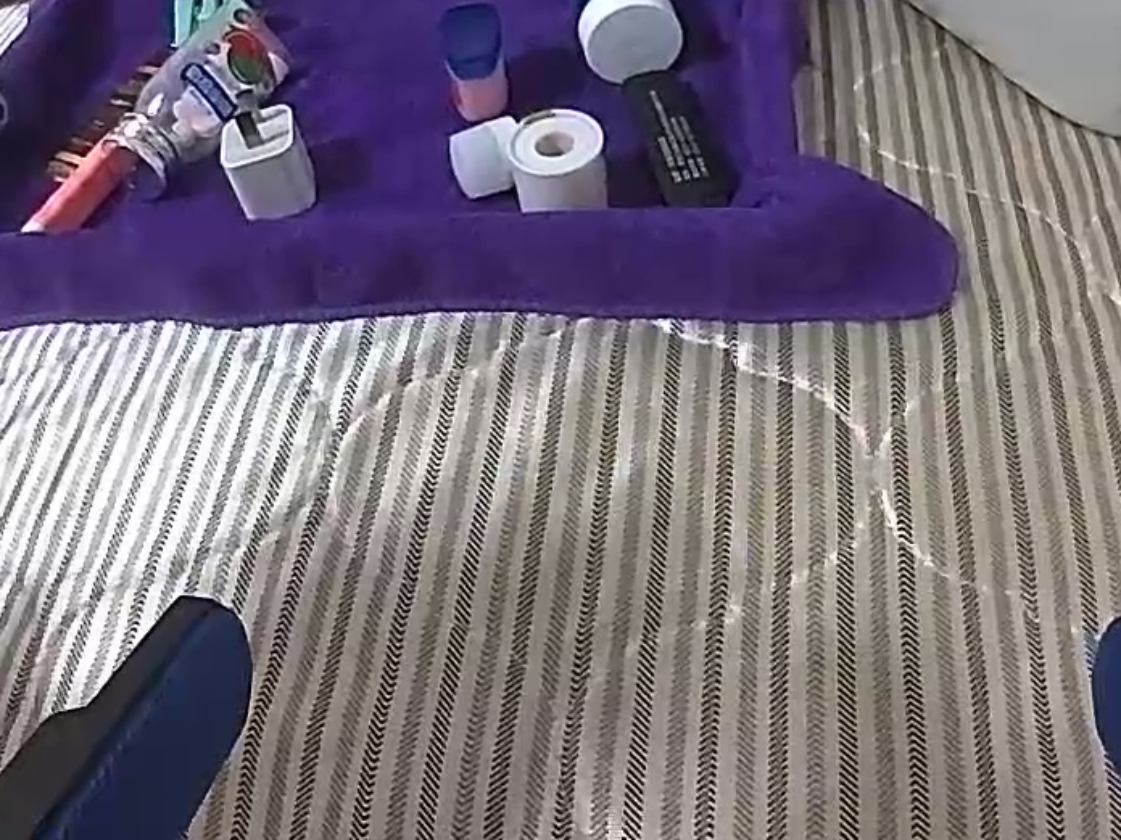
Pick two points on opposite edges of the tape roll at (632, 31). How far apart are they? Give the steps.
Actual span ≈ 3.6 cm
Edges: (580, 45), (677, 17)
Span in the image = √((677 - 580)² + (45 - 17)²) = 101 px
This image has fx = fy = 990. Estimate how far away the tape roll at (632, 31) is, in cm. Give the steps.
Depth = focal length · actual span / span in the image = 990 · 3.6 / 101 = 35.3 cm
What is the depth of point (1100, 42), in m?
0.309
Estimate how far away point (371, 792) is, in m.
0.207
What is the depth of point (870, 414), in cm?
26.9
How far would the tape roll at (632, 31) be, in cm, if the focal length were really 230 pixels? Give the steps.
Depth = focal length · actual span / span in the image = 230 · 3.6 / 101 = 8.2 cm
